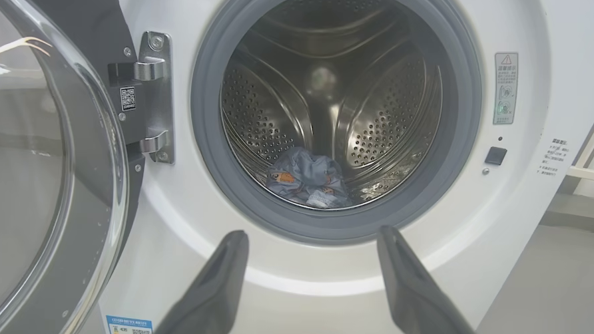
[request] Next: depth of the steel drum at (329,106) minus depth of the spot at pixel (540,53). Give it in cm.
[reply] Around 38.6 cm.
[request] Next: depth of the spot at pixel (242,114) minus depth of the spot at pixel (156,68). Give it in cm.
[reply] Around 39.1 cm.
[request] Next: depth of the spot at pixel (295,154) minus depth of the spot at pixel (193,19). Give it in cm.
[reply] Around 23.8 cm.
